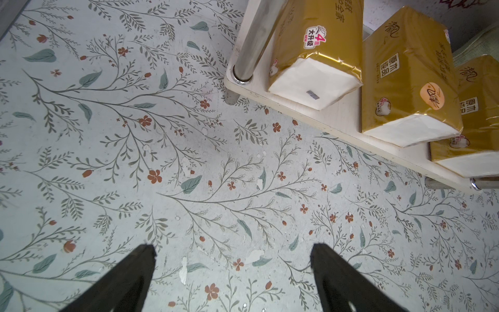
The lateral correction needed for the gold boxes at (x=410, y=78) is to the right.
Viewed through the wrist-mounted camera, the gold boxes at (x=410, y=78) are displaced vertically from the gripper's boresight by 0.07 m up.
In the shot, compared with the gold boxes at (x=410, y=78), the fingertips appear lower.
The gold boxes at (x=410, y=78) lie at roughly 0.21 m from the camera.
